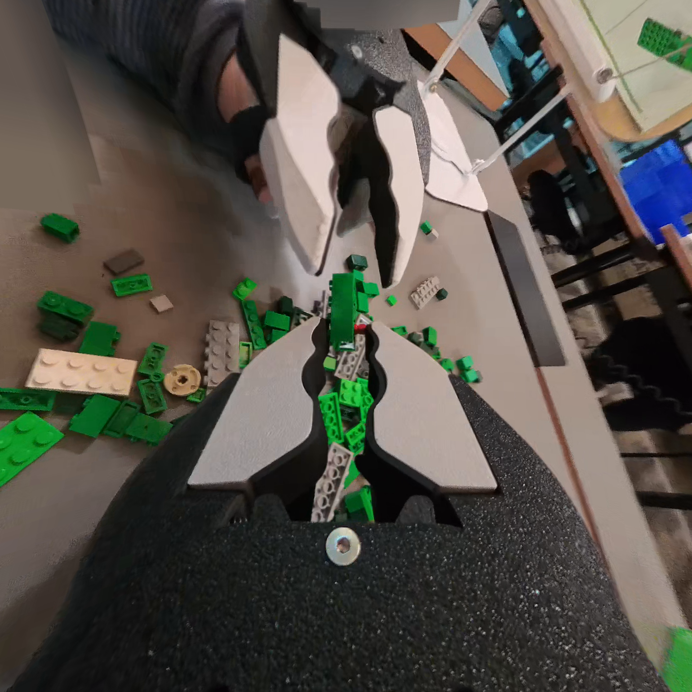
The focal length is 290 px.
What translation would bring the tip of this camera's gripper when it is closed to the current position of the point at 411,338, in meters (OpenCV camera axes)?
(0.056, 0.003, 0.108)

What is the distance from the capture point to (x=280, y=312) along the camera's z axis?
190 mm

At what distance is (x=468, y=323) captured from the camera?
322mm

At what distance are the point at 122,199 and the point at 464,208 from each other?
0.396m

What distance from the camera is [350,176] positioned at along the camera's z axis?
158mm

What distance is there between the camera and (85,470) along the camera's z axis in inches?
4.76

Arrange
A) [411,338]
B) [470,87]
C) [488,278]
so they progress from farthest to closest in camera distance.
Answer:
[470,87]
[488,278]
[411,338]

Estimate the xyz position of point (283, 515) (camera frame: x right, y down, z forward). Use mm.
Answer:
(-12, 33, 57)

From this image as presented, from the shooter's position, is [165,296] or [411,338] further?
[411,338]

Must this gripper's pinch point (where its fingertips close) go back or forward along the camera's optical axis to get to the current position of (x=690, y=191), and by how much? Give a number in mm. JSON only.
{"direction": "forward", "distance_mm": 1144}

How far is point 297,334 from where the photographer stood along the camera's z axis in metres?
0.113

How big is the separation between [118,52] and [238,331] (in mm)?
177

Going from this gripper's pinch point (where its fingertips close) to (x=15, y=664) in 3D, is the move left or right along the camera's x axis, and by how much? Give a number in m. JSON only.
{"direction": "left", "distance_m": 0.111}

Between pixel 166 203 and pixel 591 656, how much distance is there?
233 millimetres

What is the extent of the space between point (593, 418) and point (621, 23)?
0.448 m

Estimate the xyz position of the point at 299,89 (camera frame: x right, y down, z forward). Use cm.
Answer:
(-1.8, -10.0, 11.3)

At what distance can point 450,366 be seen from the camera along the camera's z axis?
0.872ft

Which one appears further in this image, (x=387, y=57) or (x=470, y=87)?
(x=470, y=87)

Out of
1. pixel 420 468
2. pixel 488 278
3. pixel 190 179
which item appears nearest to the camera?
pixel 420 468

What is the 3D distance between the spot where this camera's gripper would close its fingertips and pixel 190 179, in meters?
0.148

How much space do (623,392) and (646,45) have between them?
8.776 ft

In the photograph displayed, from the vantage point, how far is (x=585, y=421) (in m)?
0.410

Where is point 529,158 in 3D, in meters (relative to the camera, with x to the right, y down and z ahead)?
(1.488, -1.523, 2.357)

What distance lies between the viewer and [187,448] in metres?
0.070

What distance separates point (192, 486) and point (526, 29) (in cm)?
259.8

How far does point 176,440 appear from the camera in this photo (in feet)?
0.236

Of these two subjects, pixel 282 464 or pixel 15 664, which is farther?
pixel 15 664
